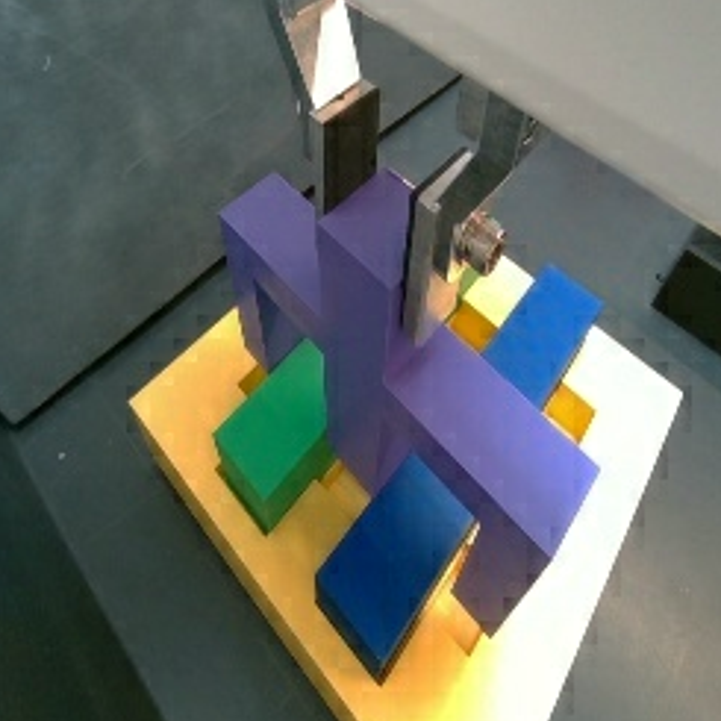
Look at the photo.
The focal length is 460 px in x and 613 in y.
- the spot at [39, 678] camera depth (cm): 17
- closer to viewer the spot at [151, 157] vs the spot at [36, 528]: spot at [36, 528]
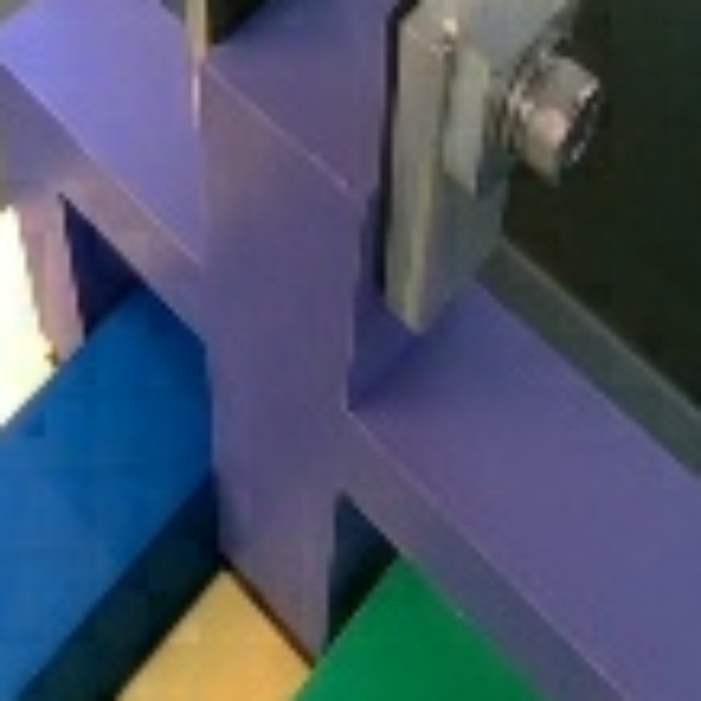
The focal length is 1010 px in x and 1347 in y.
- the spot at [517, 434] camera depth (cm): 16
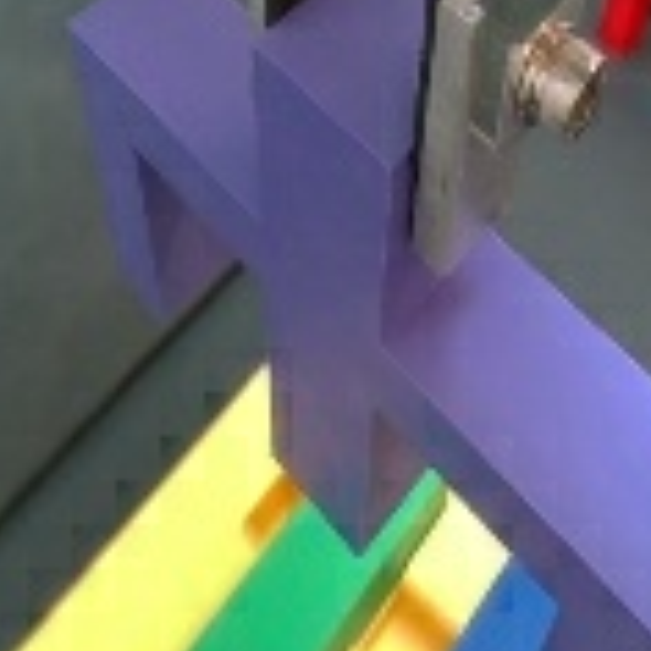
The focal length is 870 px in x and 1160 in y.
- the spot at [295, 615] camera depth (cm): 32
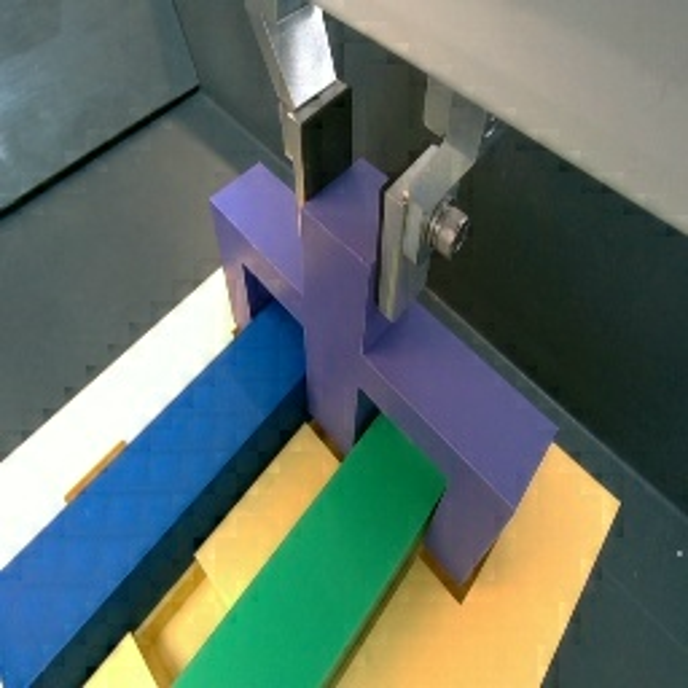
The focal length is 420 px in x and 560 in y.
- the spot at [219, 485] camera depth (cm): 18
